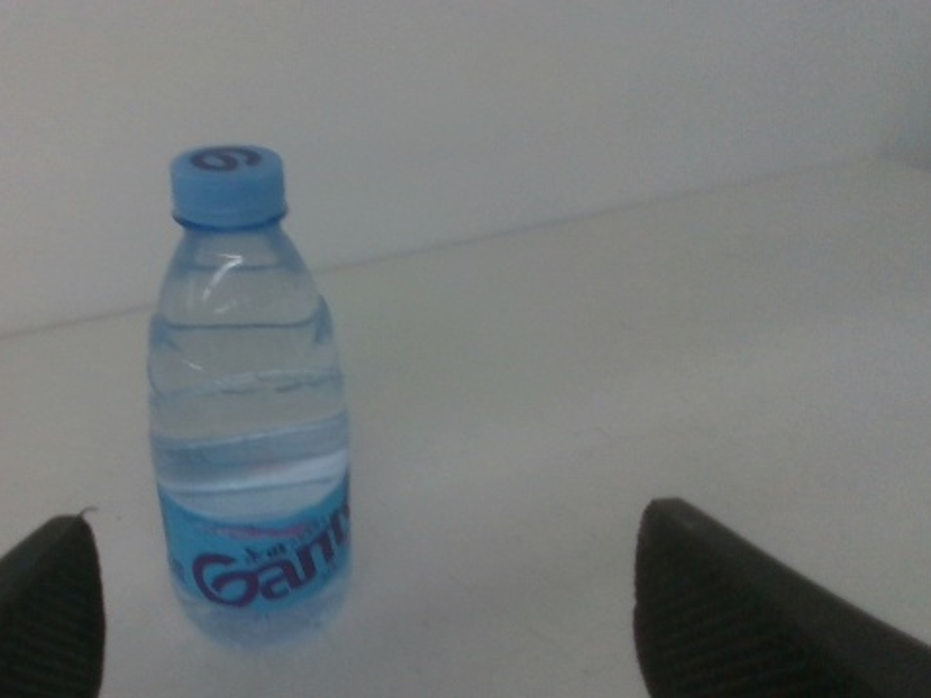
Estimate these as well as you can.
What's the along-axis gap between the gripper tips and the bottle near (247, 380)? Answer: about 0.120 meters
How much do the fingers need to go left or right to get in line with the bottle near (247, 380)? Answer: left by 0.028 meters
